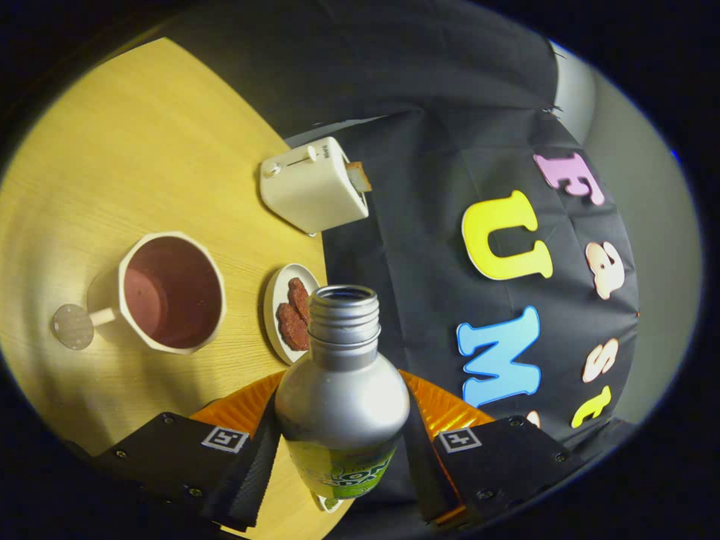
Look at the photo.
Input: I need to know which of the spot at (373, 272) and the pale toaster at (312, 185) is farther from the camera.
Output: The spot at (373, 272).
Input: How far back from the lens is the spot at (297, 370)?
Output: About 10 centimeters.
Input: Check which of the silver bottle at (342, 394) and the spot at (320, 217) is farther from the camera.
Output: The spot at (320, 217).
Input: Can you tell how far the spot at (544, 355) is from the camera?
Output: About 56 centimeters.
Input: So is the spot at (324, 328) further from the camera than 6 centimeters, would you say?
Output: Yep.
